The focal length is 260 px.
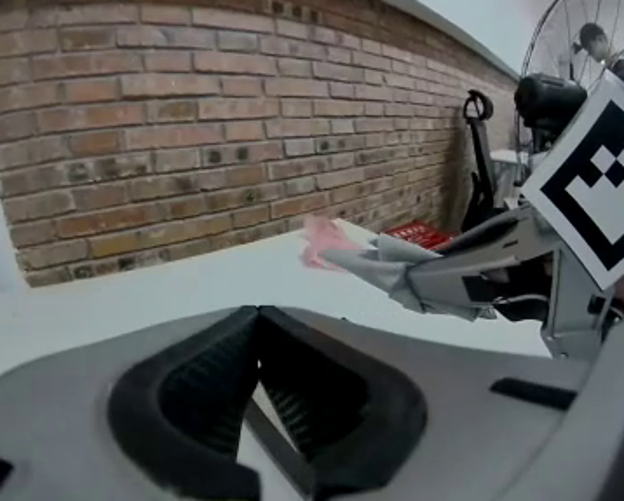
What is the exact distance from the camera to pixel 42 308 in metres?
0.25

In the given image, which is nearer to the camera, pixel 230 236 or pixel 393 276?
pixel 393 276

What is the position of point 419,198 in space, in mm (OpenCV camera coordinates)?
(531, -236, 1270)

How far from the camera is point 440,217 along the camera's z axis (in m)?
1.50

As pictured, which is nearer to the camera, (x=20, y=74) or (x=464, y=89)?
(x=20, y=74)

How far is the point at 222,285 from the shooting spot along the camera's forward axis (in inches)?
14.58

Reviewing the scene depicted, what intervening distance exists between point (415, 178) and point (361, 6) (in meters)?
0.78

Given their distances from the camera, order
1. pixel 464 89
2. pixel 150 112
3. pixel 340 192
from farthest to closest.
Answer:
pixel 464 89 → pixel 340 192 → pixel 150 112

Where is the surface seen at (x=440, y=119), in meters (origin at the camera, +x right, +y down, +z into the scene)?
(0.687, -0.626, 1.211)

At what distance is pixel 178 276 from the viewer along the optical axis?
0.38 m

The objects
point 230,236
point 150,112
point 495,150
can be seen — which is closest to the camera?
point 150,112

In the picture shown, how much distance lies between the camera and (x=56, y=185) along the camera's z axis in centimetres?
37.5

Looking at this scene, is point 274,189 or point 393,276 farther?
point 274,189

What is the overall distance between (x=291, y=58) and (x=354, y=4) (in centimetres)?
37.6

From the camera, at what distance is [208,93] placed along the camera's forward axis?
50.5cm

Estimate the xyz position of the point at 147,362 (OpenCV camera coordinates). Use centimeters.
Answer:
(-4.4, 3.4, 6.6)

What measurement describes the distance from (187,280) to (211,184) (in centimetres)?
31.8

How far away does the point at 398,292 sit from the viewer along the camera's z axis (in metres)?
0.23

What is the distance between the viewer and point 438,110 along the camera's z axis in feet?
3.86

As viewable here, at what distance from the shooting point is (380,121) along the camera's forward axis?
3.014 feet

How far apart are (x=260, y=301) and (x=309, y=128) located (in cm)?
57.3

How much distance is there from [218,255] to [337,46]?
2.439ft

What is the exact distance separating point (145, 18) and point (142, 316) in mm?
598
